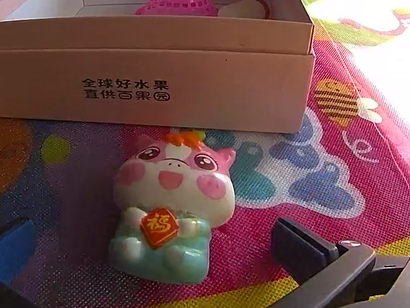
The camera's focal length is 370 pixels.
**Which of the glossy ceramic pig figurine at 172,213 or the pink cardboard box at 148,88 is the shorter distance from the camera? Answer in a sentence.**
Looking at the glossy ceramic pig figurine at 172,213 and the pink cardboard box at 148,88, what sits nearer the lens is the glossy ceramic pig figurine.

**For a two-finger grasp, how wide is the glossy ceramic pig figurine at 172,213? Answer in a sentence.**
The glossy ceramic pig figurine at 172,213 is roughly 45 mm across.

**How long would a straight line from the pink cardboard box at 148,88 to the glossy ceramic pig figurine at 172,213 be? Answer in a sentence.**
Taking depth into account, the pink cardboard box at 148,88 and the glossy ceramic pig figurine at 172,213 are 88 mm apart.

